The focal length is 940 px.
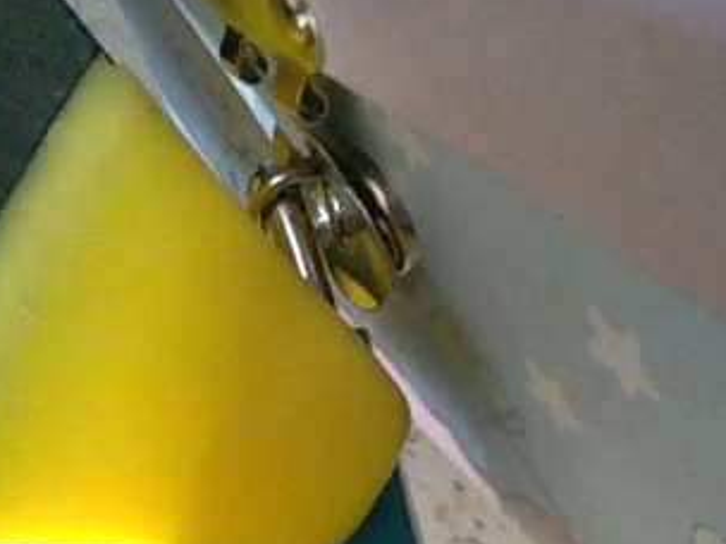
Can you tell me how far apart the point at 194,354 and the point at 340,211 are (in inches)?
0.92

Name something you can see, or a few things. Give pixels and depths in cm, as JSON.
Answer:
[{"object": "padlock", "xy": [364, 261], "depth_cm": 8.5}]

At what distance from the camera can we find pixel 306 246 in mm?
86

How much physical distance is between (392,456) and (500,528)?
0.086 m

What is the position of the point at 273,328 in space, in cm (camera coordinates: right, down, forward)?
(-0.7, 0.4, 7.0)

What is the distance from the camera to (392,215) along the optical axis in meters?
0.082

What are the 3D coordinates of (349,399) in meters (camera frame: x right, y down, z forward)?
(-0.001, 0.010, 0.075)

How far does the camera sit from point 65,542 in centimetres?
6.4

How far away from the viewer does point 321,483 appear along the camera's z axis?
0.075 m

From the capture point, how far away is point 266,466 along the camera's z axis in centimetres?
7.2

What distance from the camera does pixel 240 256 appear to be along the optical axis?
67mm

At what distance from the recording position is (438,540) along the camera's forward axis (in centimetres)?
16.2

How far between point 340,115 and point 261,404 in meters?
0.027

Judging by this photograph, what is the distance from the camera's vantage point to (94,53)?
0.205 ft

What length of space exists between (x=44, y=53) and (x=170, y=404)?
2.5 cm
